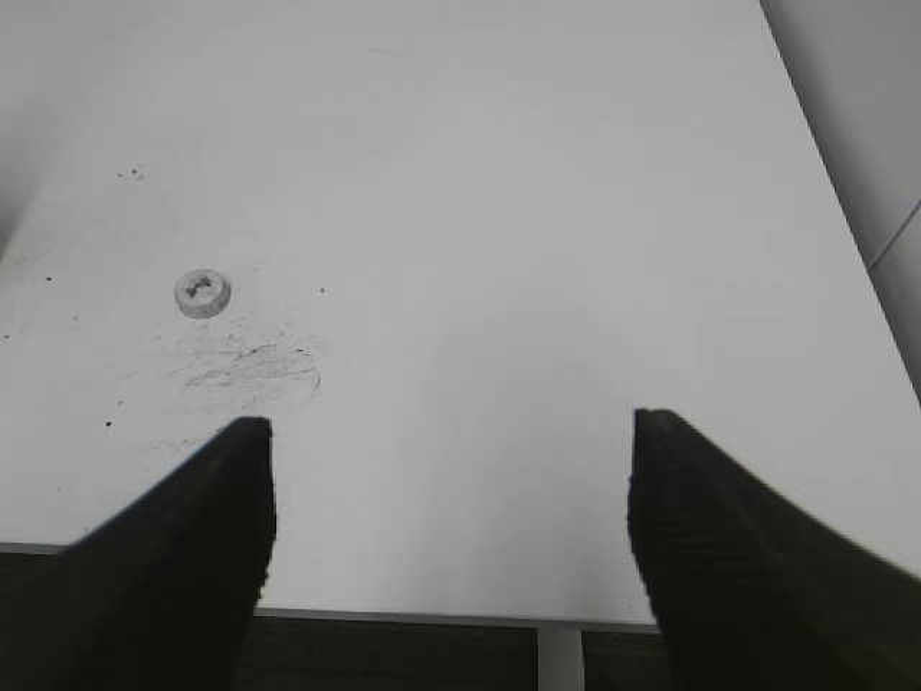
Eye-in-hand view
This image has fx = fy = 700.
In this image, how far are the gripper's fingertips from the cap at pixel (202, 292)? The fingertips are 33.6 cm from the cap at pixel (202, 292).
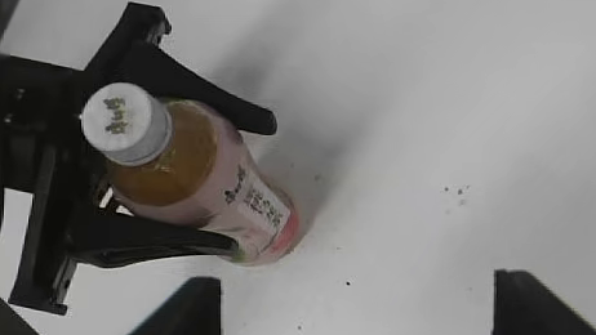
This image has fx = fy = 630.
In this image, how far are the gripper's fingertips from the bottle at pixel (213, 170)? The fingertips are 17.8 cm from the bottle at pixel (213, 170).
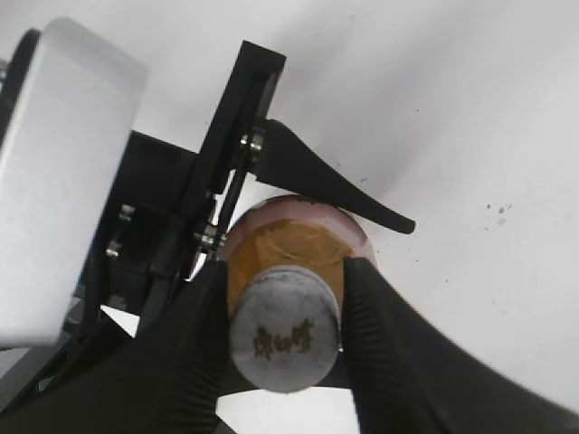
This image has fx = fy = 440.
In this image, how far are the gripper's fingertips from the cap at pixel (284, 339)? The fingertips are 1.5 cm from the cap at pixel (284, 339).
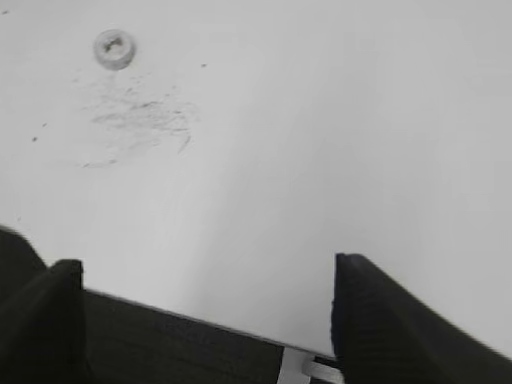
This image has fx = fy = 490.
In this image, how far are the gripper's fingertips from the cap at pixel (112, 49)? The fingertips are 30.1 cm from the cap at pixel (112, 49).
